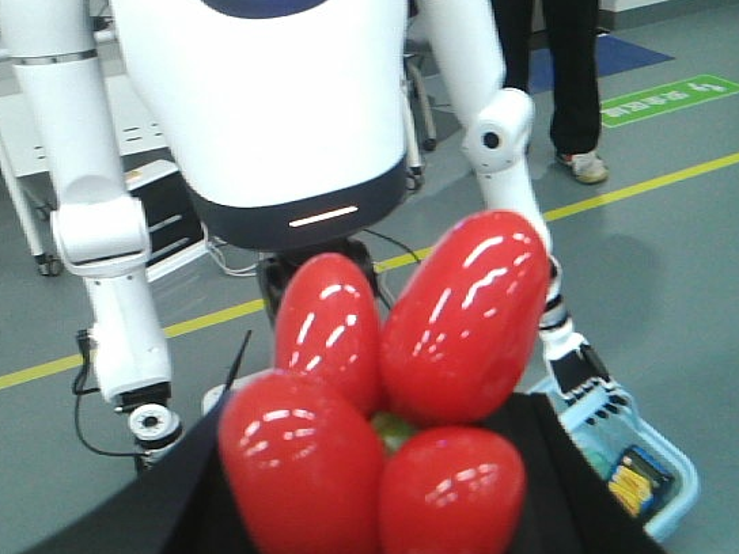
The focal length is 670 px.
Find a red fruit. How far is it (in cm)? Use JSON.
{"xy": [453, 488], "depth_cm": 8.2}
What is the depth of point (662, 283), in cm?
202.5
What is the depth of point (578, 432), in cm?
117.2
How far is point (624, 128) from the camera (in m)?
3.037
